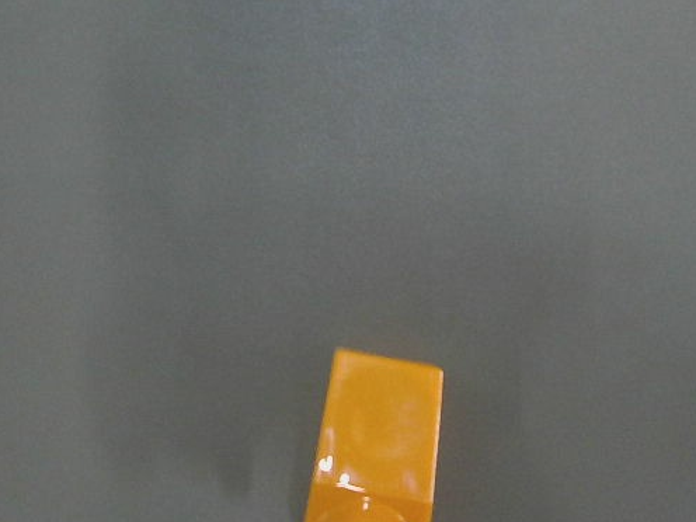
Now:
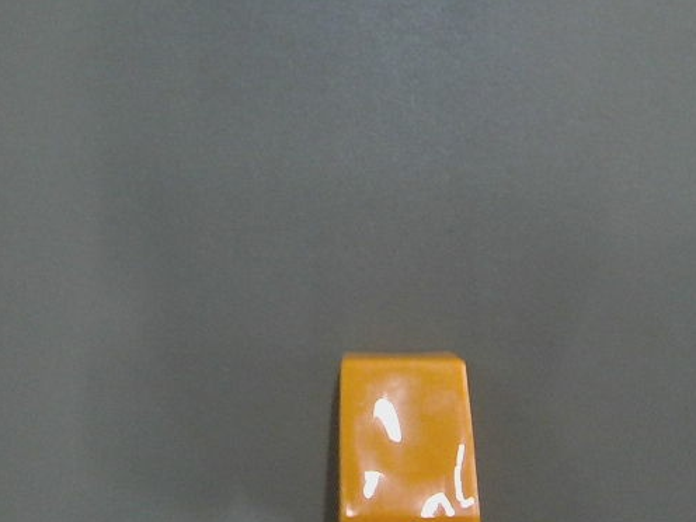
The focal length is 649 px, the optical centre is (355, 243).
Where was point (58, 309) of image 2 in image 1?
[40, 309]
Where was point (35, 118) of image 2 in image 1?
[19, 140]
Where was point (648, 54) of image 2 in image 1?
[564, 70]
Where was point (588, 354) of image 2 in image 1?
[517, 338]
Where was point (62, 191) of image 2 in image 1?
[43, 204]
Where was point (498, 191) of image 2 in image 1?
[433, 195]
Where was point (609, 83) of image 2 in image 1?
[530, 97]
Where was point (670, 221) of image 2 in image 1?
[587, 218]
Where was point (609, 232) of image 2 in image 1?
[533, 229]
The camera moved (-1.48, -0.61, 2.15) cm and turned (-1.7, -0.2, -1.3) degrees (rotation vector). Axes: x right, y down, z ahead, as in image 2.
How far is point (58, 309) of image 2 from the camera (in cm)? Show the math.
Same point in image 1: (40, 309)
Lens distortion: small
Without the rotation = (40, 309) rotated by (1.7, 0.2, 1.3) degrees = (42, 282)
Shift in y = 282 - 309 = -27 px
Pixels from centre = 282 - 243 = 39 px
Depth = (focal length * move down - pixels from centre * move ahead) / shift = (649 * (-0.61) - 39 * 2.15) / (-27) = (-395.89 - 83.85) / (-27) = -479.74 / (-27) = 17.8 cm
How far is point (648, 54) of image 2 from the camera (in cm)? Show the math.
Same point in image 1: (564, 70)
Lens distortion: small
Without the rotation = (564, 70) rotated by (1.7, 0.2, 1.3) degrees = (572, 54)
Shift in x = 572 - 648 = -76 px
Pixels from centre = 572 - 355 = 217 px
Depth = (focal length * move right - pixels from centre * move ahead) / shift = (649 * (-1.48) - 217 * 2.15) / (-76) = (-960.52 - 466.55) / (-76) = -1427.07 / (-76) = 18.8 cm
